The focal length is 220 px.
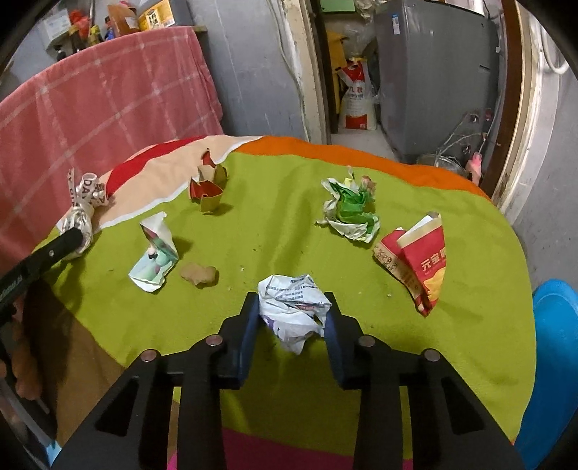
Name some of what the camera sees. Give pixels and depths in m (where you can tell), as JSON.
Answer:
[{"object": "crumpled white paper ball", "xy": [293, 307], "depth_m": 0.107}, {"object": "crumpled green wrapper", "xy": [352, 210], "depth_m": 0.136}, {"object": "red packet", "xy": [421, 260], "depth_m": 0.097}, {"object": "blue bin", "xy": [556, 358]}, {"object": "white sack", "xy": [358, 101], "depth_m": 1.159}, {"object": "grey appliance", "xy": [437, 72]}]

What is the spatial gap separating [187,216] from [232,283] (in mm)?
84

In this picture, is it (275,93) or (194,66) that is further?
(275,93)

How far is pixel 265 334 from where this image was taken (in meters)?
0.12

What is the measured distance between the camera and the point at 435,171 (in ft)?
0.63

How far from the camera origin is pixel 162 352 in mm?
105

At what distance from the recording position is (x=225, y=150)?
0.23 meters

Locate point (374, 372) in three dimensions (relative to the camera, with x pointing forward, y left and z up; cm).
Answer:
(5.9, -2.9, -4.3)

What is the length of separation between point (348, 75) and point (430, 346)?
1.47 metres

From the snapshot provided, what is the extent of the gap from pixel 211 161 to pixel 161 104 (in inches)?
10.49

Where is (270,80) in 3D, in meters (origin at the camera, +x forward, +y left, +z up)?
(0.465, 0.042, 0.414)

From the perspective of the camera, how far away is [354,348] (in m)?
0.07

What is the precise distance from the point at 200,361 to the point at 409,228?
0.505 feet

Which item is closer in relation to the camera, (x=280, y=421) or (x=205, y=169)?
(x=280, y=421)

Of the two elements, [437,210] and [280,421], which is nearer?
[280,421]

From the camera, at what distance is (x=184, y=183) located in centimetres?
20.6

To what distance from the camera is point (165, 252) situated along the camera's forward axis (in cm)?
15.1

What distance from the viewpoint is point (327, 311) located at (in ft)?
0.34
